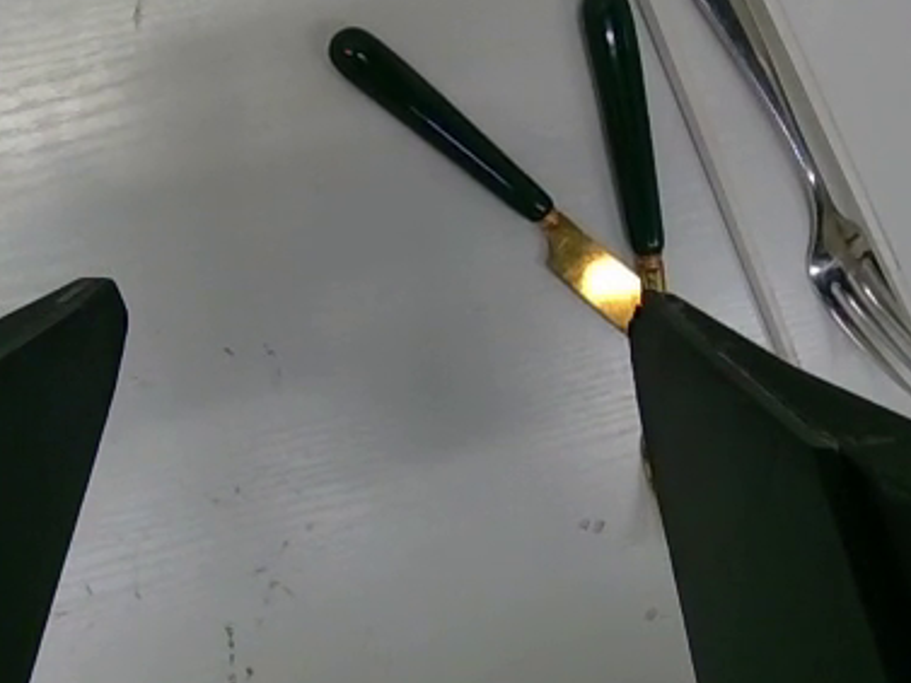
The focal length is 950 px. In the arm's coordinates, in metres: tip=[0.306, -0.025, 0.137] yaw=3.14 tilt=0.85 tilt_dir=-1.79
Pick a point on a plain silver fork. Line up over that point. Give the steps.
Plain silver fork: at (851, 283)
Spot straight below the gripper: (283, 233)
Error right in the picture ≈ 0.191 m
Error up in the picture ≈ -0.020 m
Picture right, in the arm's axes = (cos(yaw), sin(yaw)) = (cos(3.14), sin(3.14)) = (-1.000, 0.002)
Picture up, in the arm's axes = (-sin(yaw), cos(yaw)) = (-0.002, -1.000)
Move = error right × picture right + error up × picture up = 0.191 × (-1.000, 0.002) + (-0.020) × (-0.002, -1.000) = (-0.191, 0.020) m
Goal = tip + move = (0.306, -0.025) + (-0.191, 0.020) = (0.115, -0.005) m
Length of the move = √((-0.191)² + 0.020²) = 0.192 m
Lined up before the move (within 0.02 m)? 0.192 ≥ 0.02, so no
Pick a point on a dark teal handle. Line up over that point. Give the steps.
Dark teal handle: at (356, 54)
Spot straight below the gripper: (283, 233)
Error right in the picture ≈ 0.019 m
Error up in the picture ≈ 0.051 m
Picture right, in the arm's axes = (cos(yaw), sin(yaw)) = (cos(3.14), sin(3.14)) = (-1.000, 0.002)
Picture up, in the arm's axes = (-sin(yaw), cos(yaw)) = (-0.002, -1.000)
Move = error right × picture right + error up × picture up = 0.019 × (-1.000, 0.002) + 0.051 × (-0.002, -1.000) = (-0.019, -0.051) m
Goal = tip + move = (0.306, -0.025) + (-0.019, -0.051) = (0.287, -0.076) m
Length of the move = √((-0.019)² + (-0.051)²) = 0.054 m
Lined up before the move (within 0.02 m)? 0.054 ≥ 0.02, so no
